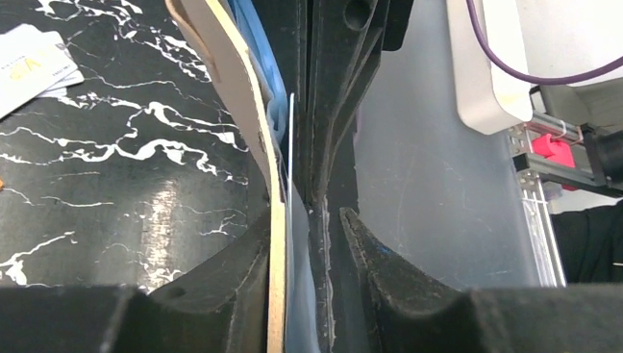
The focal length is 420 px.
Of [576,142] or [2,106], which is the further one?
[576,142]

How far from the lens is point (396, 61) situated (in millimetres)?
666

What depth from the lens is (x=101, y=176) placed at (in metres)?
0.371

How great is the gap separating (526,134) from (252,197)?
63.1 cm

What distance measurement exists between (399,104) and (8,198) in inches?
19.77

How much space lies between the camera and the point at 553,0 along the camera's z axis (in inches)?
88.84

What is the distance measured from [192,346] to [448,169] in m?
0.646

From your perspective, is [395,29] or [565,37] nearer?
[395,29]

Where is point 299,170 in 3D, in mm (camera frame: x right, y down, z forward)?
(-5, -2, 159)

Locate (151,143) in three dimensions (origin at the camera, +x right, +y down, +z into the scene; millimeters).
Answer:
(-156, -32, 405)

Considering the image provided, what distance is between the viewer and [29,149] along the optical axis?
34.6cm

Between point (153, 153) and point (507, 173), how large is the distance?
61.1 centimetres

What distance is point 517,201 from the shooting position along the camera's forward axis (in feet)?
2.411

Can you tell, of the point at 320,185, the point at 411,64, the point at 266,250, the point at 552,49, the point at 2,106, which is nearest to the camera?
the point at 266,250

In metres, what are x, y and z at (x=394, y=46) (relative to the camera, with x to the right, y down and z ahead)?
(0.038, -0.059, 0.187)

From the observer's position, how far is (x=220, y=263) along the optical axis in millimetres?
92

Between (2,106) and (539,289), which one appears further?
(2,106)

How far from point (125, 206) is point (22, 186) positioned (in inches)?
3.14

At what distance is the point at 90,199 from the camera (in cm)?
36.1

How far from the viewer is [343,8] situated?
127 mm

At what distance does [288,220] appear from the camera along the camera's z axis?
117 mm

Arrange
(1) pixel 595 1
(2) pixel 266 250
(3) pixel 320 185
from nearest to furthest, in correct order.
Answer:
(2) pixel 266 250
(3) pixel 320 185
(1) pixel 595 1

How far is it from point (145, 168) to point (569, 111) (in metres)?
1.981
